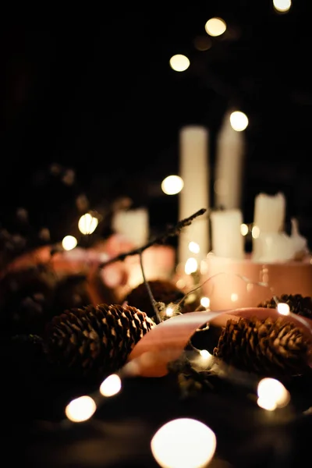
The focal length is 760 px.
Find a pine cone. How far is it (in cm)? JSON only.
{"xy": [94, 338], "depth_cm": 48.7}
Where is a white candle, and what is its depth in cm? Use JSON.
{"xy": [194, 191], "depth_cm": 77.6}
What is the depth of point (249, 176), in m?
0.96
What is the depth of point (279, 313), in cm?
49.9
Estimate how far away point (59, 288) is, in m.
0.70
